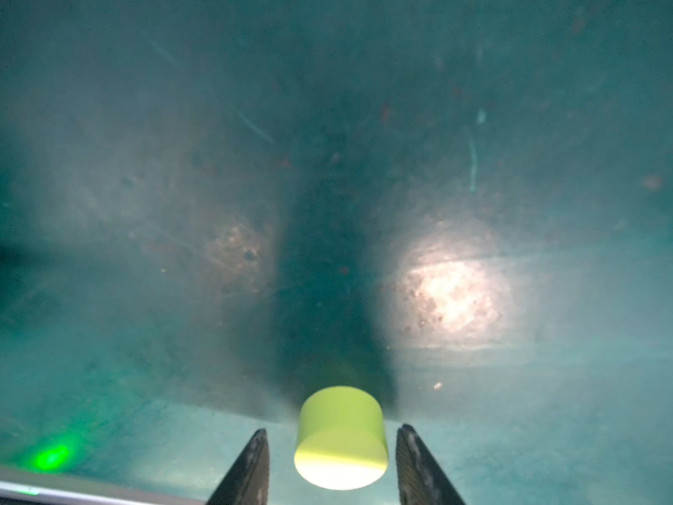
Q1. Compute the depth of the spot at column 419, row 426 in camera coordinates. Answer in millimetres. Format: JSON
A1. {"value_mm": 102}

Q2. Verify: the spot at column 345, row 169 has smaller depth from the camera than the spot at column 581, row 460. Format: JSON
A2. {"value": true}

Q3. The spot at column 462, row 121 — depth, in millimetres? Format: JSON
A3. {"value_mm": 63}

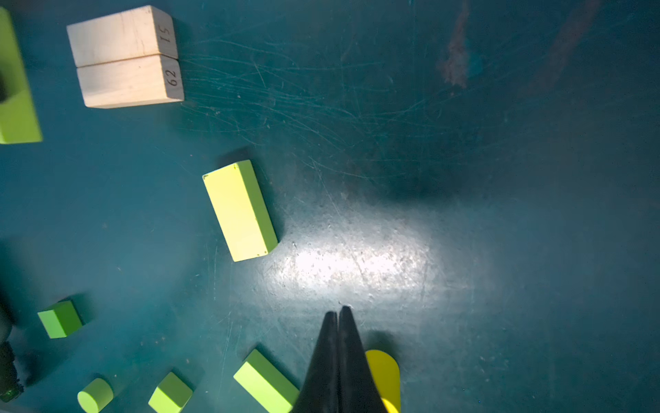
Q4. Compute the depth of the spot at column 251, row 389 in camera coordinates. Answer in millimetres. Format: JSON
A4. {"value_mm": 189}

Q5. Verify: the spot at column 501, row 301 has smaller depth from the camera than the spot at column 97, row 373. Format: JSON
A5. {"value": true}

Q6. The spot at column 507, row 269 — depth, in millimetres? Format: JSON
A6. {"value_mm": 133}

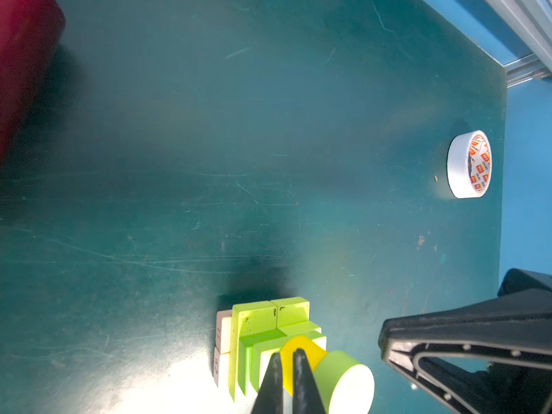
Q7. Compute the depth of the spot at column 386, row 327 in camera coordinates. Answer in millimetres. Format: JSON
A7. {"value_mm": 108}

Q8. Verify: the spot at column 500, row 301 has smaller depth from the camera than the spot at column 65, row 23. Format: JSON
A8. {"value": true}

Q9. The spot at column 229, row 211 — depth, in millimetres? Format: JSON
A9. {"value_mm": 183}

